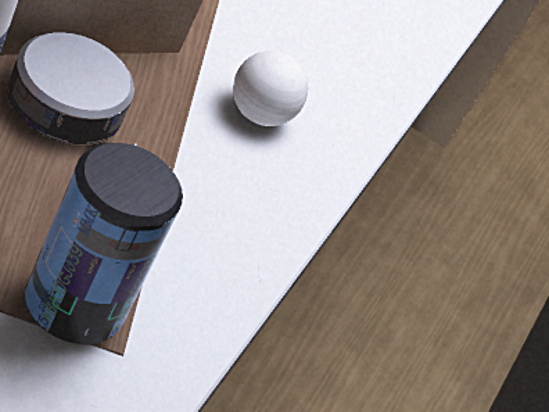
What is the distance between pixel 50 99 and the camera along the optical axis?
107.8 cm

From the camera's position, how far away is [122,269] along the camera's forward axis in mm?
935

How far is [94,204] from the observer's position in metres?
0.904

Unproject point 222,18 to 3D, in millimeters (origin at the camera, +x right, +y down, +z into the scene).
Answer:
(-42, -151, 1273)

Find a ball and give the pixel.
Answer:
(271,88)

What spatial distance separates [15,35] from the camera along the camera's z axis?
1131mm

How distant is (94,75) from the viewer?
1.110 metres

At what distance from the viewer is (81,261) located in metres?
0.932

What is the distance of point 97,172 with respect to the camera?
91.8 centimetres

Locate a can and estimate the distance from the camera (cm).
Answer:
(103, 242), 91.7 cm

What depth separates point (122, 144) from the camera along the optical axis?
94.2 centimetres
